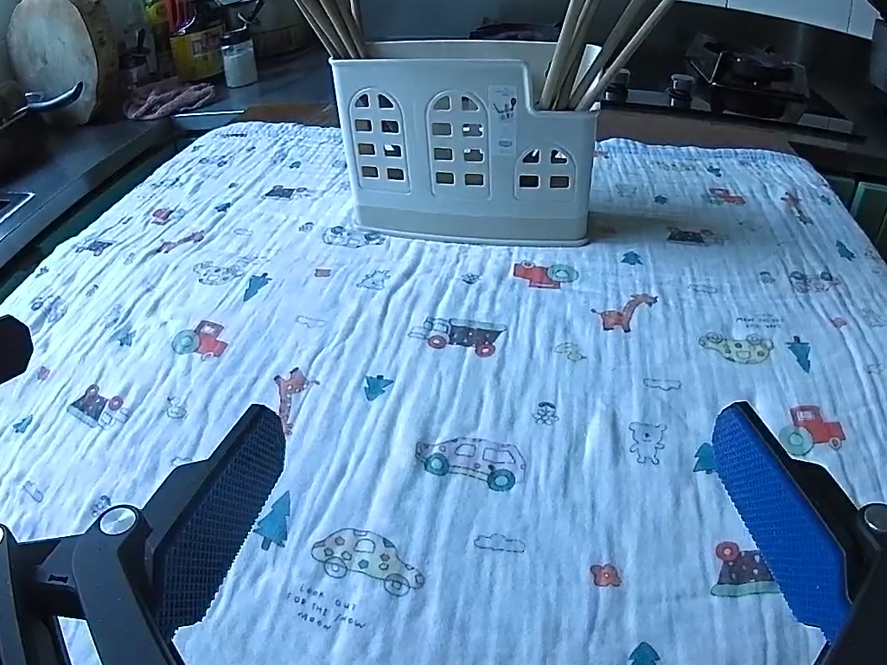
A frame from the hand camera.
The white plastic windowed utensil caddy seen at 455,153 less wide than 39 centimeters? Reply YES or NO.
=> YES
